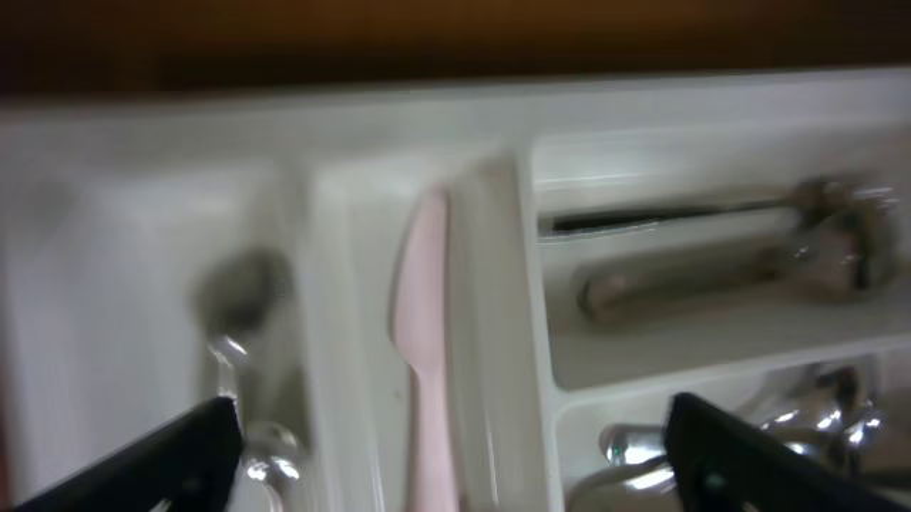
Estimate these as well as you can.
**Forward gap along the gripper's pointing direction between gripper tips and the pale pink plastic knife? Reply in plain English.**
Roughly 10.6 cm.

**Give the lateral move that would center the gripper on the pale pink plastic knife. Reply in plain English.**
Just about 1.7 cm to the left.

